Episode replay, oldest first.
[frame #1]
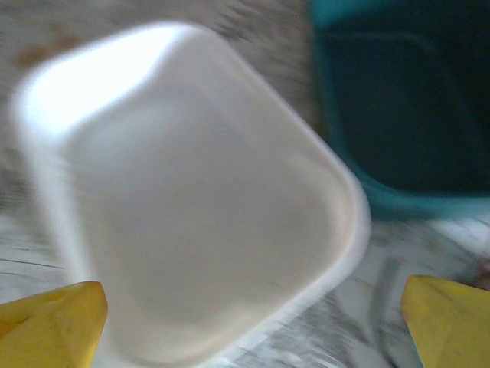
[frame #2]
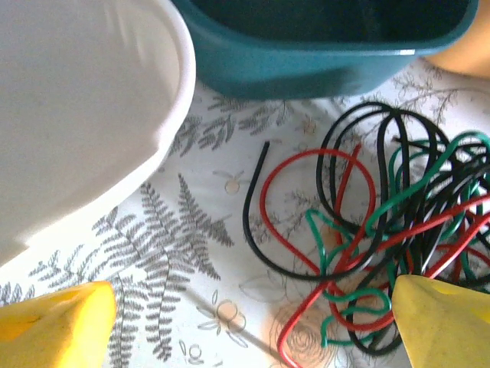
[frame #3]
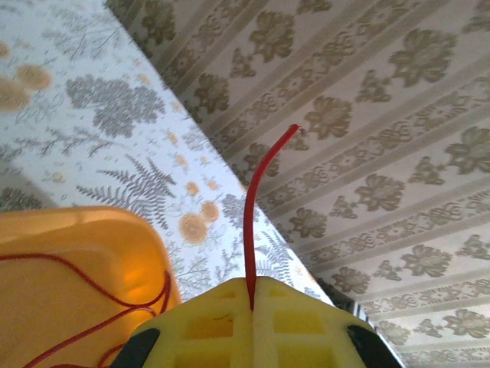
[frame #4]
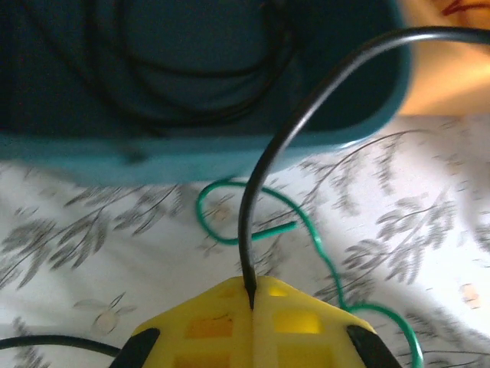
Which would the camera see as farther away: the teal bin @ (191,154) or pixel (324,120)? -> pixel (324,120)
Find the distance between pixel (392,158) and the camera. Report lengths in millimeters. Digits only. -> 177
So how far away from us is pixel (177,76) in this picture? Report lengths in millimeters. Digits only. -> 151
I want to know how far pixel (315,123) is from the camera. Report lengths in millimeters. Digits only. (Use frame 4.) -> 146
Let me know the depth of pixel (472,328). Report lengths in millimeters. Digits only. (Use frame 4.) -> 159
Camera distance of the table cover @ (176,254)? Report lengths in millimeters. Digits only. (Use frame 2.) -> 158
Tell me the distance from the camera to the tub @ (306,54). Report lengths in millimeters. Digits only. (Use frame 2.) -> 124
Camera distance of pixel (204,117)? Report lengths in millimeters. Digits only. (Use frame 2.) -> 180
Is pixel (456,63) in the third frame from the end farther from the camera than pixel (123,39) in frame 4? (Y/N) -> Y.
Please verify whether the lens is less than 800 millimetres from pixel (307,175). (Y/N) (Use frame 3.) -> Y.
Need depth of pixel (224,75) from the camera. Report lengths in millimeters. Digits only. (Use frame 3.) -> 475
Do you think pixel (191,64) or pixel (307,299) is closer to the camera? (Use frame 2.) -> pixel (191,64)
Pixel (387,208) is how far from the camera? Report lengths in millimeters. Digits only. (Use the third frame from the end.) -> 138
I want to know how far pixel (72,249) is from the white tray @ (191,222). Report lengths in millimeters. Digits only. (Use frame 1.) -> 92
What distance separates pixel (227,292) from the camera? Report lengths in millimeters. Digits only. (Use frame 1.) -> 206
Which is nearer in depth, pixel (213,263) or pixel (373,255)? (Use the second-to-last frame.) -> pixel (213,263)
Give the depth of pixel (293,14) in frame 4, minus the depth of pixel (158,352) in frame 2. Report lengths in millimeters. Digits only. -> 28
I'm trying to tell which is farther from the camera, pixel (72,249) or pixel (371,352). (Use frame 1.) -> pixel (72,249)
